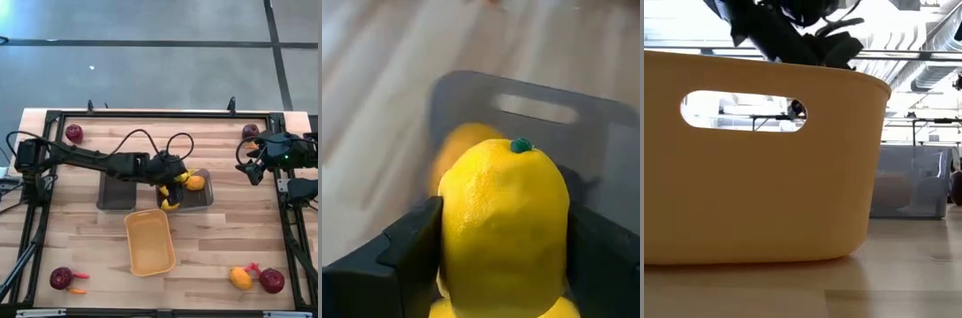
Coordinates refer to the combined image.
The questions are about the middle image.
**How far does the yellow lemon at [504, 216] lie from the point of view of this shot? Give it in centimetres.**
8.4 centimeters

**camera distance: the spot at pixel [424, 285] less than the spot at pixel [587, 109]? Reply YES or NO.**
YES

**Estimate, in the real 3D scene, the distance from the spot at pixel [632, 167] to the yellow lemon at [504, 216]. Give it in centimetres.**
21.4 centimeters

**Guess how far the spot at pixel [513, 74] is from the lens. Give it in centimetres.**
29.1 centimeters

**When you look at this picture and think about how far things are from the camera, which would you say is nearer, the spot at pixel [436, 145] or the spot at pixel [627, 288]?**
the spot at pixel [627, 288]

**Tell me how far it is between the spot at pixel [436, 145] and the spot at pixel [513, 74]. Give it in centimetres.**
11.1 centimeters

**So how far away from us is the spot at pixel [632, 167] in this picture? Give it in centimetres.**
25.6 centimeters

